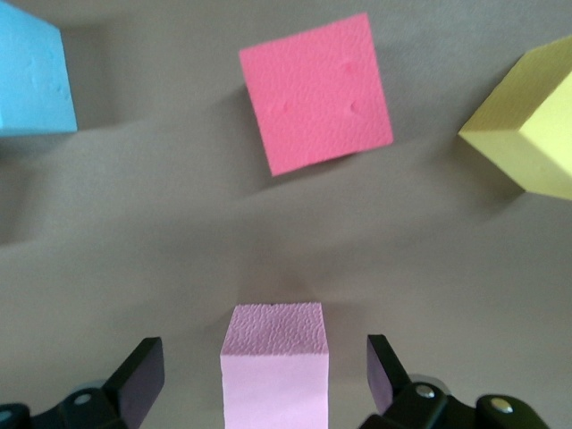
<question>Quick sanity check: is the cube at [37, 105] closer than 40 centimetres to the end effector tips? Yes or no?</question>
<answer>yes</answer>
<question>how far is the hand from the pink block at [274, 357] at the finger tips</question>
<answer>roughly 2.9 centimetres</answer>
